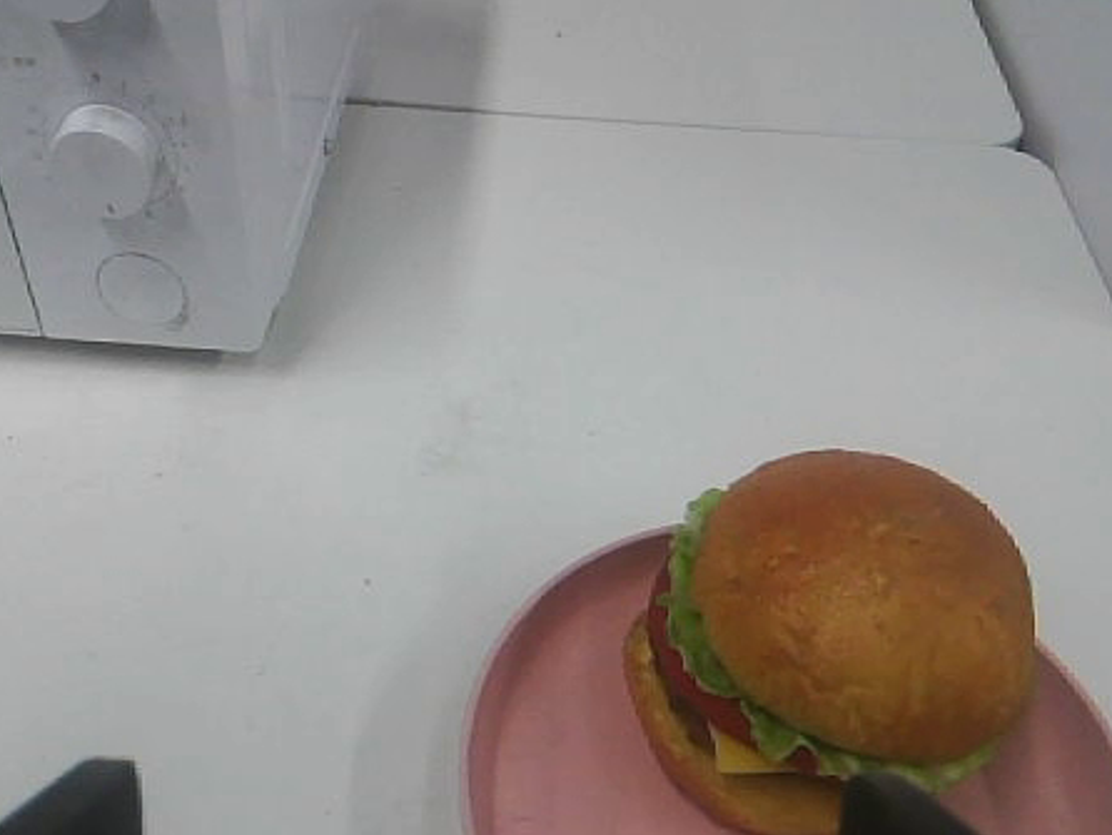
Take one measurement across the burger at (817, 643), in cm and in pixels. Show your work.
Physical size ≈ 12.1 cm
Opposite edges: (644, 727), (1015, 549)
Size in pixels = √((1015 − 644)² + (727 − 549)²) = 411 px
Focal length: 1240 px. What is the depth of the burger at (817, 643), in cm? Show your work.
Distance from the camera = focal length × physical size ÷ size in pixels = 1240 × 12.1 ÷ 411 = 36.5 cm
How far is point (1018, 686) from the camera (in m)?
0.343
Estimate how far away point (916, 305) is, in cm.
57.8
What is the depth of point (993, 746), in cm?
35.5
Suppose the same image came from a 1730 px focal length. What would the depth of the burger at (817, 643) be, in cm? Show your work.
Distance from the camera = focal length × physical size ÷ size in pixels = 1730 × 12.1 ÷ 411 = 50.9 cm
